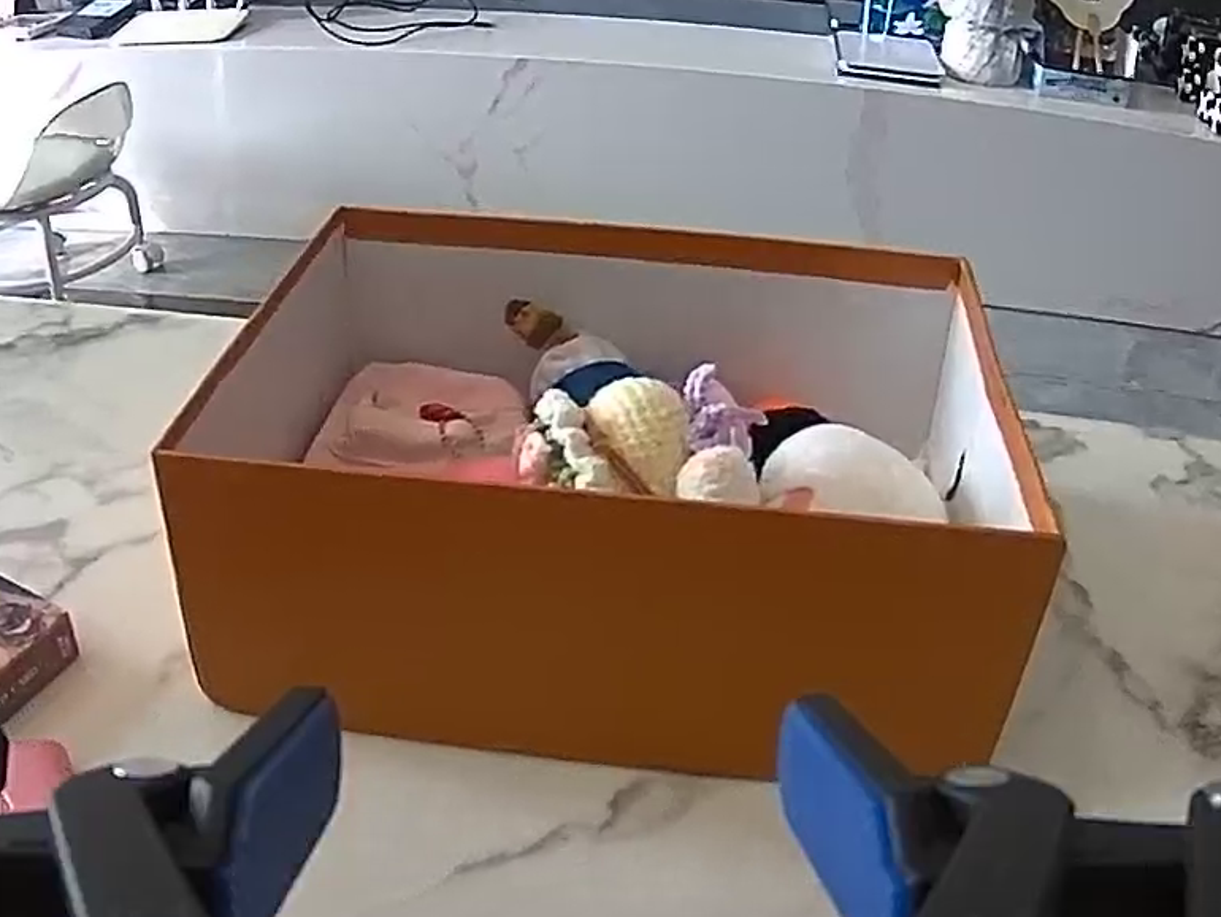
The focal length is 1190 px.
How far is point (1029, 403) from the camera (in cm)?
141.2
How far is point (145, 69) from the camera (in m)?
1.628
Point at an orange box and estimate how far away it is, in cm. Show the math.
Pixel: (466, 614)
Opposite edges: (154, 455), (1059, 535)
Size in the image = √((1059 − 154)² + (535 − 455)²) = 909 px
True size ≈ 28.6 cm
Depth = focal length × true size / size in the image = 1190 × 28.6 / 909 = 37.4 cm
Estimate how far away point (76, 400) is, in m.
0.612
